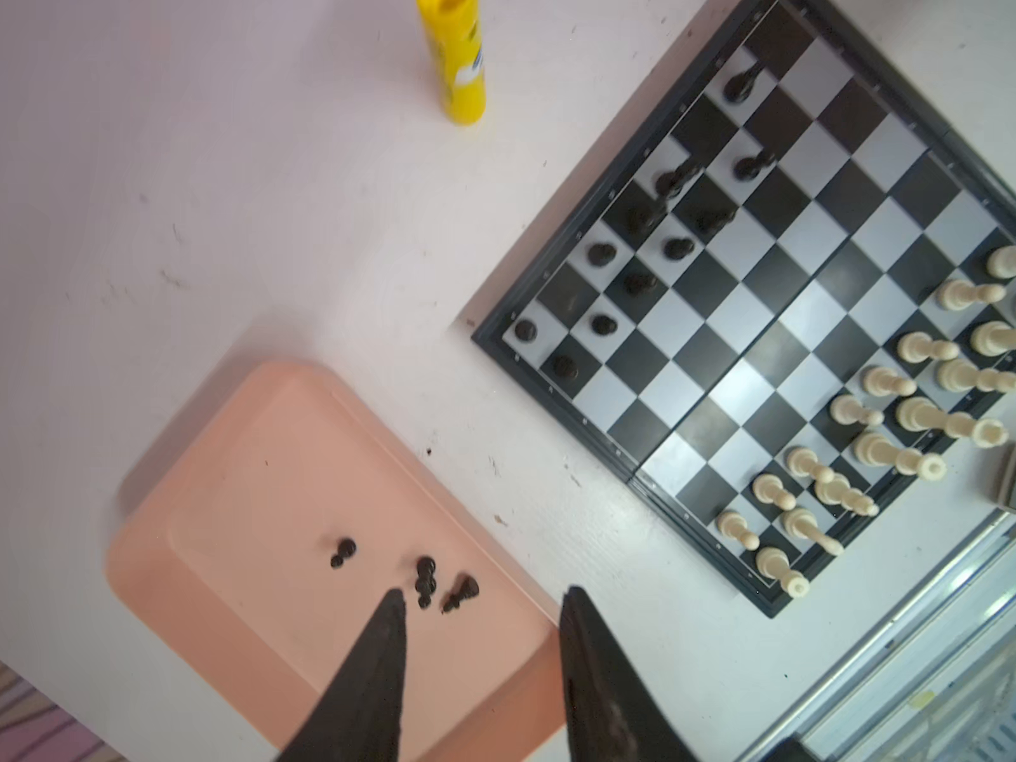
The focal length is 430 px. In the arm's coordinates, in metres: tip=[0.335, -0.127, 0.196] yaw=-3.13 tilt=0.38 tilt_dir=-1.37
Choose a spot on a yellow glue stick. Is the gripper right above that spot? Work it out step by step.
Yellow glue stick: at (452, 56)
Going straight down, the gripper lands at: (496, 431)
Gap right in the image ≈ -0.018 m
Gap up in the image ≈ 0.172 m
Image right, in the arm's axes = (cos(yaw), sin(yaw)) = (cos(-3.13), sin(-3.13)) = (-1.000, -0.012)
Image up, in the arm's axes = (-sin(yaw), cos(yaw)) = (0.012, -1.000)
Move = gap right * image right + gap up * image up = -0.018 * (-1.000, -0.012) + 0.172 * (0.012, -1.000) = (0.020, -0.172) m
Target = tip + move = (0.335, -0.127) + (0.020, -0.172) = (0.355, -0.299) m
Length of the move = sqrt(0.020^2 + (-0.172)^2) = 0.173 m
Lined up (within 0.02 m)? 0.173 >= 0.02, so no
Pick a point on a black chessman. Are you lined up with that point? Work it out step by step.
Black chessman: at (668, 186)
Going straight down, the gripper lands at: (496, 431)
Gap right in the image ≈ 0.094 m
Gap up in the image ≈ 0.134 m
Image right, in the arm's axes = (cos(yaw), sin(yaw)) = (cos(-3.13), sin(-3.13)) = (-1.000, -0.012)
Image up, in the arm's axes = (-sin(yaw), cos(yaw)) = (0.012, -1.000)
Move = gap right * image right + gap up * image up = 0.094 * (-1.000, -0.012) + 0.134 * (0.012, -1.000) = (-0.092, -0.135) m
Target = tip + move = (0.335, -0.127) + (-0.092, -0.135) = (0.243, -0.262) m
Length of the move = sqrt((-0.092)^2 + (-0.135)^2) = 0.163 m
Lined up (within 0.02 m)? 0.163 >= 0.02, so no
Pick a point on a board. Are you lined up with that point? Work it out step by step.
Board: at (752, 326)
Going straight down, the gripper lands at: (496, 431)
Gap right in the image ≈ 0.147 m
Gap up in the image ≈ 0.063 m
Image right, in the arm's axes = (cos(yaw), sin(yaw)) = (cos(-3.13), sin(-3.13)) = (-1.000, -0.012)
Image up, in the arm's axes = (-sin(yaw), cos(yaw)) = (0.012, -1.000)
Move = gap right * image right + gap up * image up = 0.147 * (-1.000, -0.012) + 0.063 * (0.012, -1.000) = (-0.146, -0.065) m
Target = tip + move = (0.335, -0.127) + (-0.146, -0.065) = (0.189, -0.192) m
Length of the move = sqrt((-0.146)^2 + (-0.065)^2) = 0.160 m
Lined up (within 0.02 m)? 0.160 >= 0.02, so no
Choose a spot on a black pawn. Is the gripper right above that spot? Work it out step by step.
Black pawn: at (740, 86)
Going straight down, the gripper lands at: (496, 431)
Gap right in the image ≈ 0.128 m
Gap up in the image ≈ 0.182 m
Image right, in the arm's axes = (cos(yaw), sin(yaw)) = (cos(-3.13), sin(-3.13)) = (-1.000, -0.012)
Image up, in the arm's axes = (-sin(yaw), cos(yaw)) = (0.012, -1.000)
Move = gap right * image right + gap up * image up = 0.128 * (-1.000, -0.012) + 0.182 * (0.012, -1.000) = (-0.126, -0.184) m
Target = tip + move = (0.335, -0.127) + (-0.126, -0.184) = (0.209, -0.311) m
Length of the move = sqrt((-0.126)^2 + (-0.184)^2) = 0.223 m
Lined up (within 0.02 m)? 0.223 >= 0.02, so no
